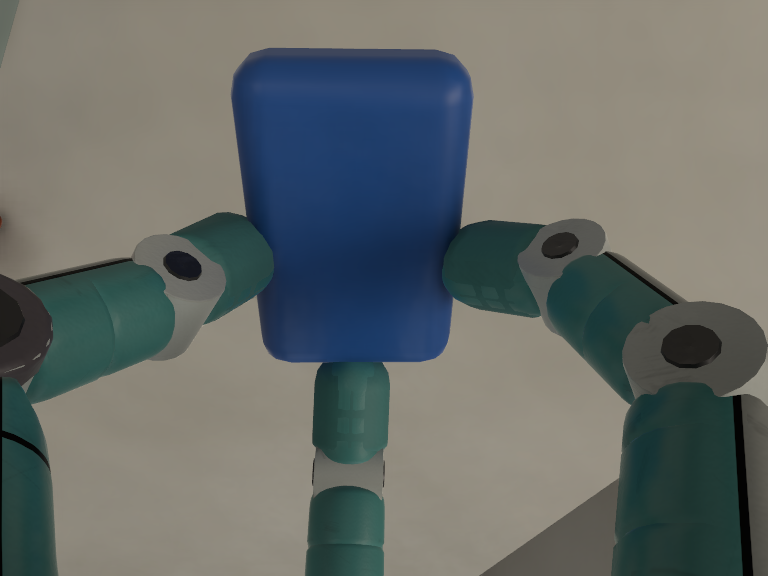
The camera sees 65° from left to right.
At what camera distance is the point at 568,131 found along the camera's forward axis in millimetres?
350

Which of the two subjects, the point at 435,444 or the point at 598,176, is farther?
the point at 435,444

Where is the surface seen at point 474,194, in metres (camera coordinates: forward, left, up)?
(0.374, -0.056, 0.058)

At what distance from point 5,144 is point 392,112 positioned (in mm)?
346

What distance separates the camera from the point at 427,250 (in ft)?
0.34

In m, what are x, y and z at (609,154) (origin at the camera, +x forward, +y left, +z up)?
(0.359, -0.134, 0.079)

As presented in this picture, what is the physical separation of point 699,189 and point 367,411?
0.33m

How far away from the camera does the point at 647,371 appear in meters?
0.07

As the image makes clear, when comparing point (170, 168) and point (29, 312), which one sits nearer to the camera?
point (29, 312)

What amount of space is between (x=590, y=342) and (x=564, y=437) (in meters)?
0.47

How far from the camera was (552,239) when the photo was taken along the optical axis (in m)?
0.09

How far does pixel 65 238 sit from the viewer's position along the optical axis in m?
0.39

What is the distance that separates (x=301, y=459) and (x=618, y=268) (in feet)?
1.57

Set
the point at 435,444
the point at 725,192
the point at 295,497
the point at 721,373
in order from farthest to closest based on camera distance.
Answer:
1. the point at 295,497
2. the point at 435,444
3. the point at 725,192
4. the point at 721,373

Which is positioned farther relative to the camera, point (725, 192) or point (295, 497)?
point (295, 497)

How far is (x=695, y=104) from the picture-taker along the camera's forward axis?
1.121ft

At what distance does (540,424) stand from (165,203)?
1.106 ft

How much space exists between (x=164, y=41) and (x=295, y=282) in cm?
26.6

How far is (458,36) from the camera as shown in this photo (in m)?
0.32

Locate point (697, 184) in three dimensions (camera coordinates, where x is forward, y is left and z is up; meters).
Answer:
(0.372, -0.192, 0.063)

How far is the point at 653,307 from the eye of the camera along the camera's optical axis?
0.244 ft

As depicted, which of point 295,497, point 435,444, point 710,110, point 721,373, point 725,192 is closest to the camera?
point 721,373

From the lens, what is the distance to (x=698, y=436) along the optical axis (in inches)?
2.33
